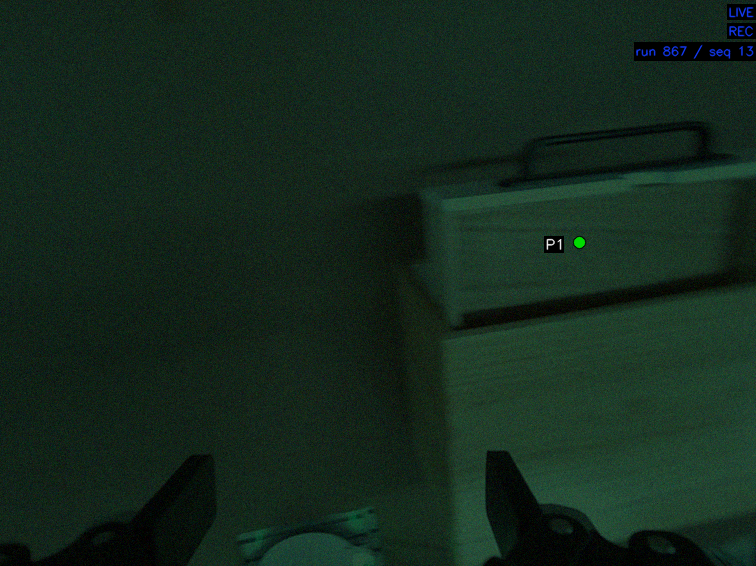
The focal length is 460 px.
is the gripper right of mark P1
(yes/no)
No.

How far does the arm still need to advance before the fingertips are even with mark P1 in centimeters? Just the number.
24.1

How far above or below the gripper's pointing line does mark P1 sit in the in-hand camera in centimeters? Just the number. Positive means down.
-8.1

